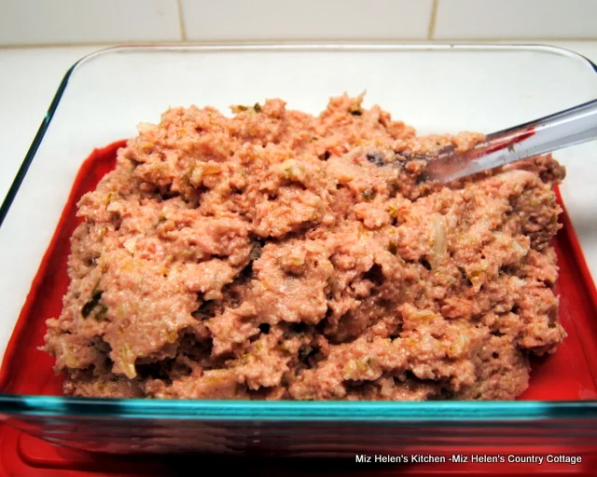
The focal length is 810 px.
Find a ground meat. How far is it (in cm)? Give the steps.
Location: (306, 263)
Opposite edges: (71, 266), (552, 263)
Size in pixels = √((552 - 71)² + (266 - 263)²) = 481 px
Real size ≈ 19.5 cm
Depth = focal length × real size / size in pixels = 810 × 19.5 / 481 = 32.8 cm
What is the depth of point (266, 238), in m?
0.330
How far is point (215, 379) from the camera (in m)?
0.306
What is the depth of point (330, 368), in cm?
31.3
